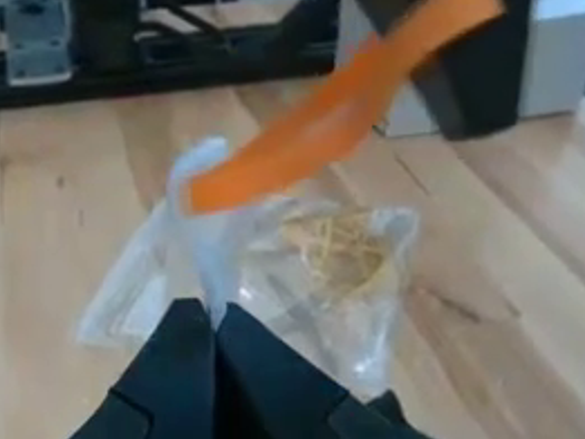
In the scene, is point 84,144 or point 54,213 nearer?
point 54,213

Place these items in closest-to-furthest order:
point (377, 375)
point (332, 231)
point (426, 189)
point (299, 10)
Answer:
point (377, 375), point (332, 231), point (426, 189), point (299, 10)

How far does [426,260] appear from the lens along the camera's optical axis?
43.4 centimetres

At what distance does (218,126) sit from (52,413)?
0.909 ft

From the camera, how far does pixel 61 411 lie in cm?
32.2

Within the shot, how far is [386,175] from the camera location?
50.3 cm

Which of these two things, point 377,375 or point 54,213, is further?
point 54,213

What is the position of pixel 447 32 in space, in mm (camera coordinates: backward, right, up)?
(-119, 23, 29)

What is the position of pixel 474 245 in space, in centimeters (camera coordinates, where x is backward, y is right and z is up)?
(-44.9, 10.2, -1.5)

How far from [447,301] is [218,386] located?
0.335 meters

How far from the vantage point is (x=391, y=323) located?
1.264 ft

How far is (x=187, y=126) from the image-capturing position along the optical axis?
0.539 meters

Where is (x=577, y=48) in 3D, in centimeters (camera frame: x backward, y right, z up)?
(-55.2, 19.3, 12.0)

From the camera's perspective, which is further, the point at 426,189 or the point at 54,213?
the point at 426,189

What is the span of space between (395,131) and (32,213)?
261 millimetres

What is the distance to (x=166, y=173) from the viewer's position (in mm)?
487

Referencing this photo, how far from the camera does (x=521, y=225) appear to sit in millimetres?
469

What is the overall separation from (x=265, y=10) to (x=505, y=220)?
1.079 ft

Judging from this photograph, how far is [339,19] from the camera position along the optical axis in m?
0.604

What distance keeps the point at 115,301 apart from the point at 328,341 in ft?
0.372

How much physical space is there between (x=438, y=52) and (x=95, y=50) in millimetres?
480

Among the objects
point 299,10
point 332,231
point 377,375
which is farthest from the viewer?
point 299,10

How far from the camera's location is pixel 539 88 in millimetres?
560
